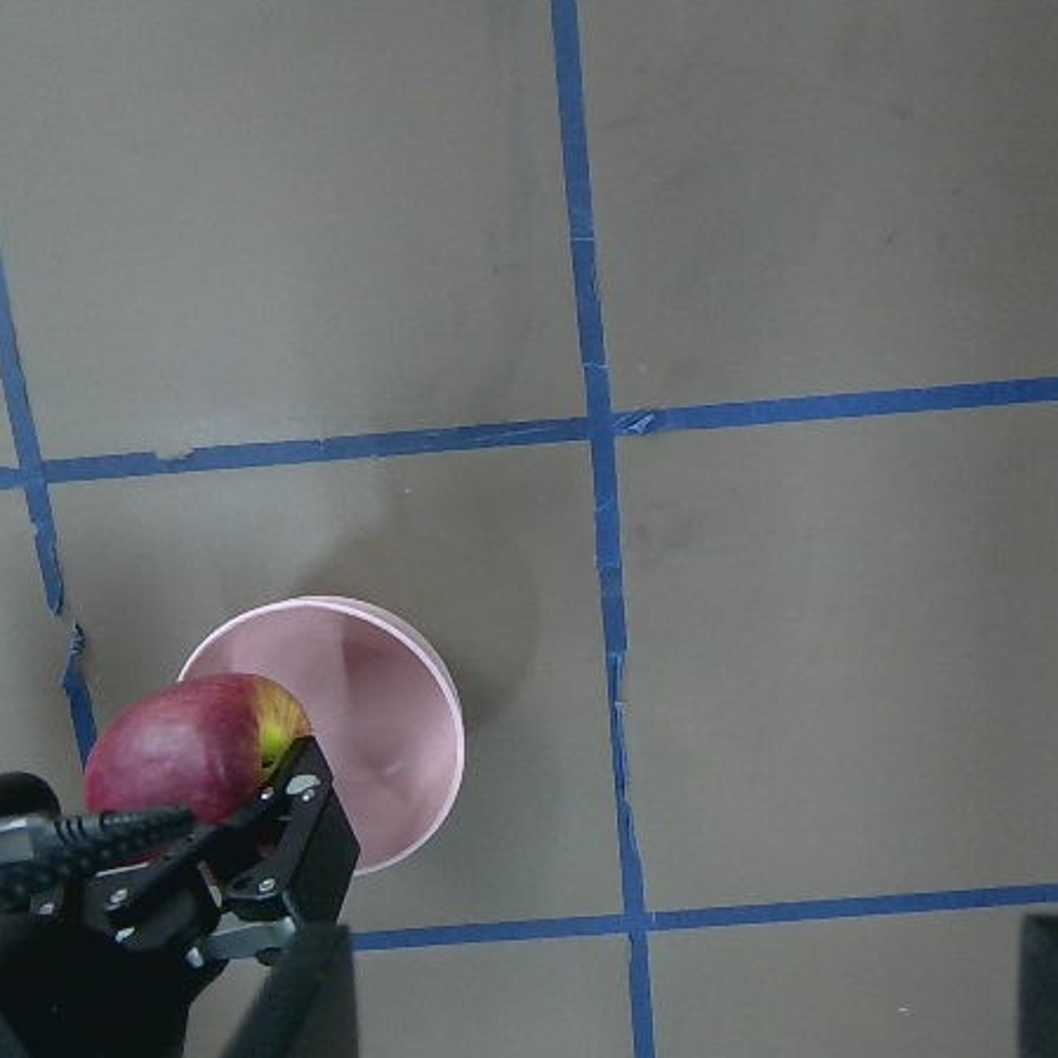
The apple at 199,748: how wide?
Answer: 6 centimetres
